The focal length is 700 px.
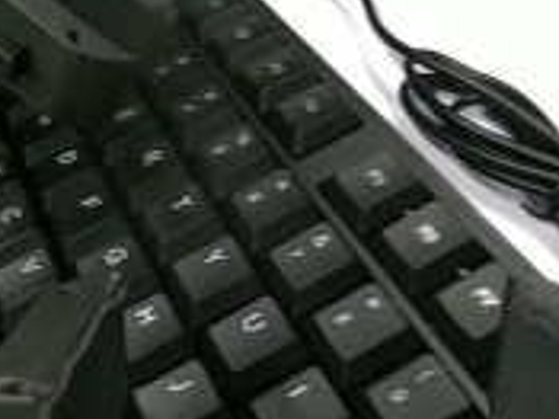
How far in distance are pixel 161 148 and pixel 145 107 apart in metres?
0.02

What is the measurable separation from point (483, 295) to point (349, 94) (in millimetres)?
68

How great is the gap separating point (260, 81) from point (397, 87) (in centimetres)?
4.6

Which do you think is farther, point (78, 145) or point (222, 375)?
point (78, 145)

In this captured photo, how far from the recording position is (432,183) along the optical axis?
0.16 m

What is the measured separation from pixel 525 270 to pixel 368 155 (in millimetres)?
45

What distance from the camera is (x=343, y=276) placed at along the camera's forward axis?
0.14m

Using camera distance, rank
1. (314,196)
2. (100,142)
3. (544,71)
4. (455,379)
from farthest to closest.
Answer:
(544,71), (100,142), (314,196), (455,379)

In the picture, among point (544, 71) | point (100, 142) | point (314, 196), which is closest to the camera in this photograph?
point (314, 196)

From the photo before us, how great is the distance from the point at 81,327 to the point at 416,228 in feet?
0.29

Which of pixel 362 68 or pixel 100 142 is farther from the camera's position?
pixel 362 68

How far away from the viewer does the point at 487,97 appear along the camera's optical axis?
0.612 feet

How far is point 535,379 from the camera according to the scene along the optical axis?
87mm

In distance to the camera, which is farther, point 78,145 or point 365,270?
point 78,145

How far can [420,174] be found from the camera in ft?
0.52

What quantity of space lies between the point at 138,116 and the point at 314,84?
0.05m

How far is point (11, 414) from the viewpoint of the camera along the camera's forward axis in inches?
2.30

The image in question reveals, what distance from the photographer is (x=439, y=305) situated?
0.13 metres

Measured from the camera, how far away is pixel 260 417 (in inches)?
4.95

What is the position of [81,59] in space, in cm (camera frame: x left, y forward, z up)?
(4.0, 13.9, 3.0)

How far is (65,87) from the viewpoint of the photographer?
145 millimetres

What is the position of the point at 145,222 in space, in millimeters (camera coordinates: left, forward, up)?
(32, 163, -3)

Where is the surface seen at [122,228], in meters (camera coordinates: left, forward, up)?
(0.037, 0.162, -0.005)
